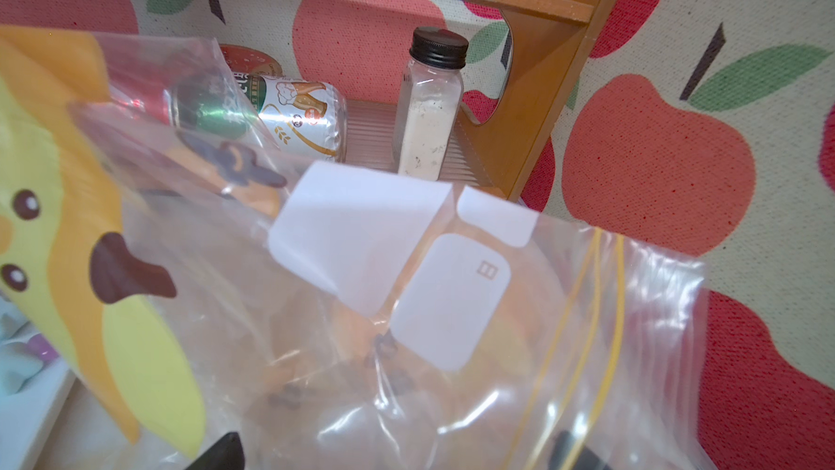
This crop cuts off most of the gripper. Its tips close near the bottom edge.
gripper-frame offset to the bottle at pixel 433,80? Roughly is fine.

3 centimeters to the right, 10 centimeters up and 21 centimeters forward

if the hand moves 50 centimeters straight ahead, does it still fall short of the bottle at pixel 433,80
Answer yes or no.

no

